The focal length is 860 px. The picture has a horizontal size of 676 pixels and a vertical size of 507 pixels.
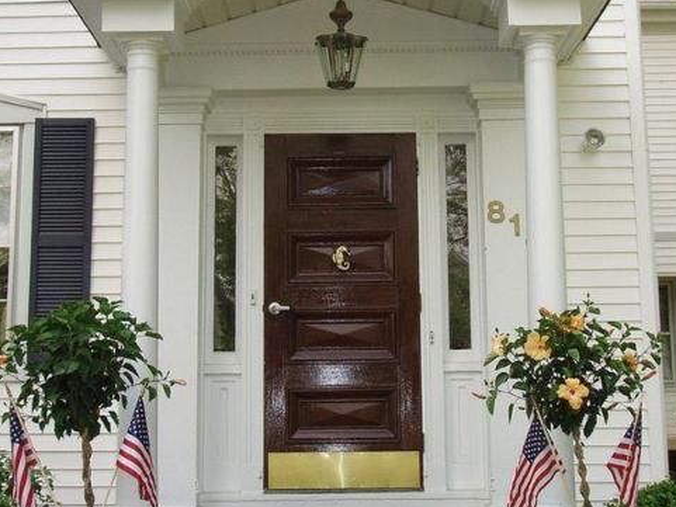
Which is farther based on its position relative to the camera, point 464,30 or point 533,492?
point 464,30

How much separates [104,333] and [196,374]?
1.46 m

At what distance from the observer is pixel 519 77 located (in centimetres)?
508

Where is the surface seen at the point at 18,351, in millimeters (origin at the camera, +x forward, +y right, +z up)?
(3382, -1269, -391)

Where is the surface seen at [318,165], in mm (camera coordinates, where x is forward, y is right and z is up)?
(5206, -120, 535)

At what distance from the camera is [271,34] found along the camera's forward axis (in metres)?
5.09

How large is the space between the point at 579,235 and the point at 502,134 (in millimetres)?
738

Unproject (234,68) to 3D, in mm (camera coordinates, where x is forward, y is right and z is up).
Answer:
(5061, -614, 1093)

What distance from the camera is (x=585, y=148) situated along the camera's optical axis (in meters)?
5.07

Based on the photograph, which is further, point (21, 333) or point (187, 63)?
point (187, 63)

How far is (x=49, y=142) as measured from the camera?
5074 millimetres

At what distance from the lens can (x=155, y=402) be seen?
4264 millimetres

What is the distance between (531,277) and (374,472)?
1550 mm

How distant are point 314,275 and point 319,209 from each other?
0.40 meters

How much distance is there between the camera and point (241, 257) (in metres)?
5.10

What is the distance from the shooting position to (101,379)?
344 centimetres

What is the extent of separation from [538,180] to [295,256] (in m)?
1.61

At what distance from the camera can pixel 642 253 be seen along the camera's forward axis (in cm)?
503

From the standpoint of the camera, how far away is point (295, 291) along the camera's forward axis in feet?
16.7

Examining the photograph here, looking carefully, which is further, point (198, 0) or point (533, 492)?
point (198, 0)

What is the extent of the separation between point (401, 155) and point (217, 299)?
141cm
